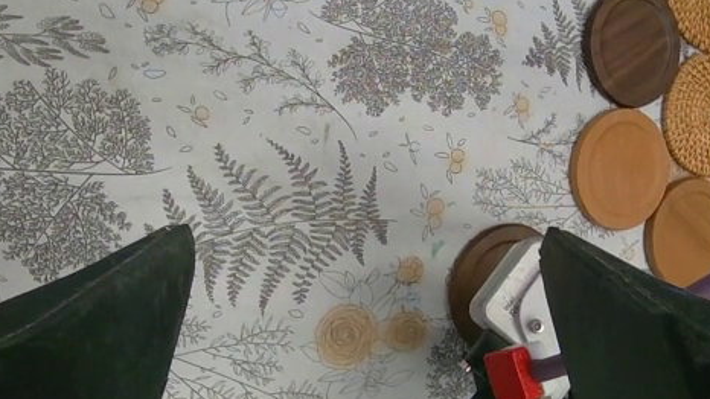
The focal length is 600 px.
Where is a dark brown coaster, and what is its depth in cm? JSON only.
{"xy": [488, 247], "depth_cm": 39.7}
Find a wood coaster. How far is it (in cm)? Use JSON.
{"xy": [620, 157], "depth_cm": 43.6}
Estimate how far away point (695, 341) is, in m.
0.080
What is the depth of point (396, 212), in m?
0.377
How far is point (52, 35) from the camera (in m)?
0.299
